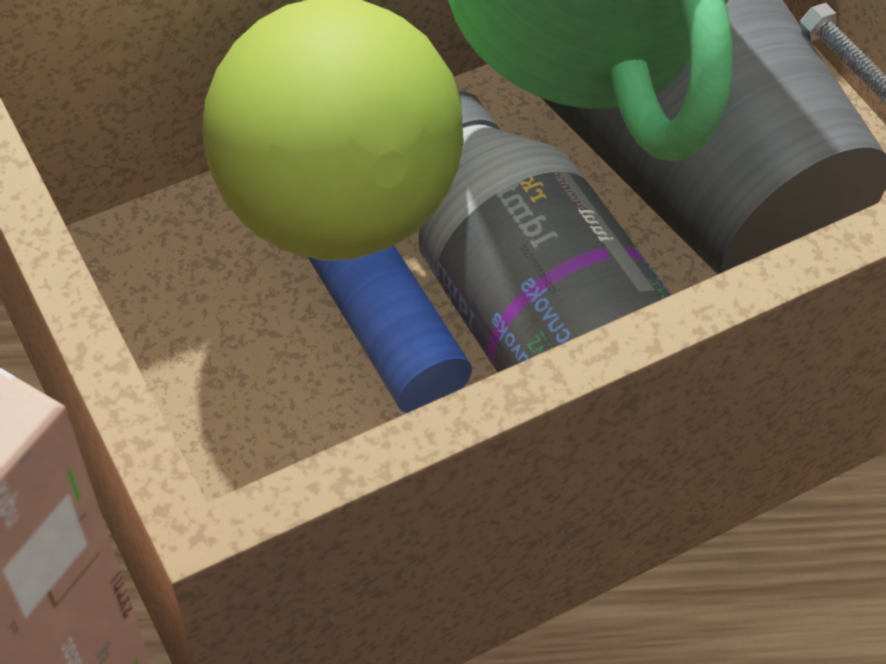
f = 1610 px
Q1. How far does the camera sit from the cylinder seen at (396,327), in centimetres? Reply in plain English.
A1. It's roughly 46.5 cm from the lens.

Q2. Judging by depth only, is the spot at pixel (131,526) nearer to the viewer than the spot at pixel (686,203)? Yes or no?
A2. yes

Q3. Which object lies further away from the lens, the spot at pixel (580,321) or the spot at pixel (625,397)? Reply in plain English.
A3. The spot at pixel (580,321) is further away.

Q4. How much distance separates the camera from the spot at pixel (387,623), in centimetres? Reply in plain English.
A4. The depth is 38.9 cm.

Q5. delta depth the spot at pixel (199,474) vs the spot at pixel (461,480), in centimetres? Reply in plain English.
A5. My estimate is 11.7 cm.

Q6. What's the as-the-crow-flies distance from the cylinder seen at (396,327) to the spot at pixel (199,474), in centimetres? Reply in plain English.
A6. Roughly 7.1 cm in a straight line.

Q7. Estimate the true distance between the spot at pixel (387,623) and the spot at pixel (580,321). Give it in centimetres. Reply in plain English.
A7. It's about 10.0 cm.

